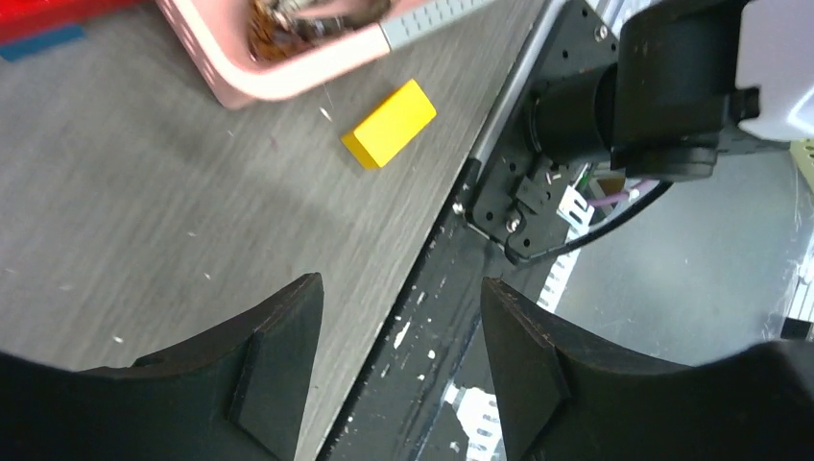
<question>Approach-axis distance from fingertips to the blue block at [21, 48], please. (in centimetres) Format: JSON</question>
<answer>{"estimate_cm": 9.3}</answer>
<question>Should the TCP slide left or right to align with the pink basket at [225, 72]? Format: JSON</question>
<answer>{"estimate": "left"}</answer>
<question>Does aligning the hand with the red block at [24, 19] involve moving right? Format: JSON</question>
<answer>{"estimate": false}</answer>
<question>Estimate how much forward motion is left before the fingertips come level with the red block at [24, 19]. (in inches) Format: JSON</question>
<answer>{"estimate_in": 3.3}</answer>
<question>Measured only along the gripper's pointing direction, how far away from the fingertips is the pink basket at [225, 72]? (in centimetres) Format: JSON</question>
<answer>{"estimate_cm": 5.0}</answer>
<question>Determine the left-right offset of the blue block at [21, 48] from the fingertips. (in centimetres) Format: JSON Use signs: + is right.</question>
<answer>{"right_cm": -16.3}</answer>
